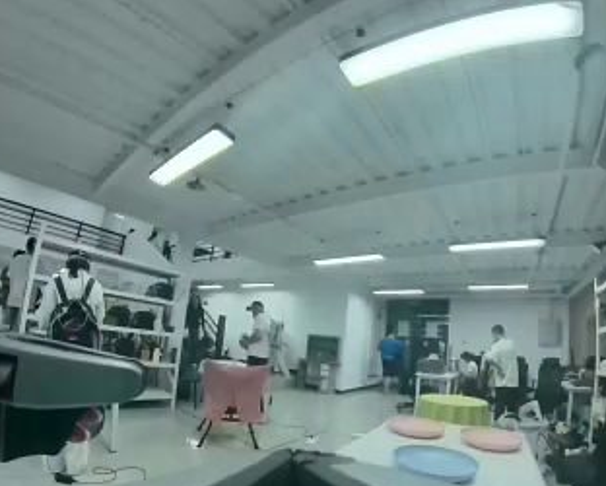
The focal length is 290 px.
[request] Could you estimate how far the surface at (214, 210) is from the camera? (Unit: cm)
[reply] The depth is 449.6 centimetres.
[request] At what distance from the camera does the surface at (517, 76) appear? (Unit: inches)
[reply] Looks like 68.3 inches.
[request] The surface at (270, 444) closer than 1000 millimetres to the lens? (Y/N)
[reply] N
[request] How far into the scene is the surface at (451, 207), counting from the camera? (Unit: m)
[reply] 3.624 metres or so.
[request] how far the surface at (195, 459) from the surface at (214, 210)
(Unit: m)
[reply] They're about 3.480 metres apart.
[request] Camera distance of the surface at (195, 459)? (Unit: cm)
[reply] About 199.9 centimetres.
